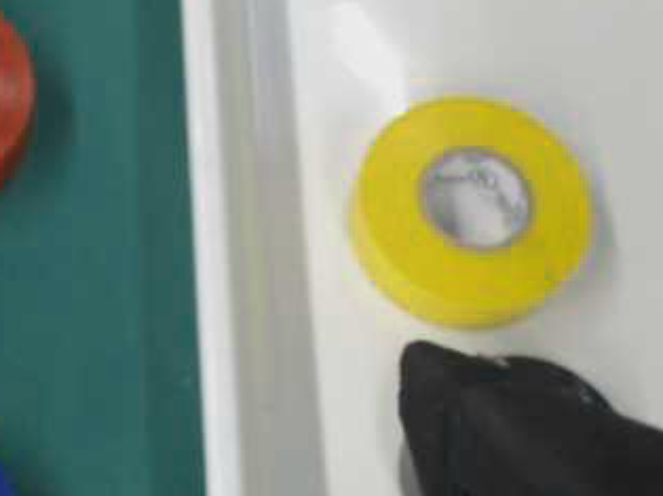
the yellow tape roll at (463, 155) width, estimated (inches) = 3
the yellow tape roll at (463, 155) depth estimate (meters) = 0.43
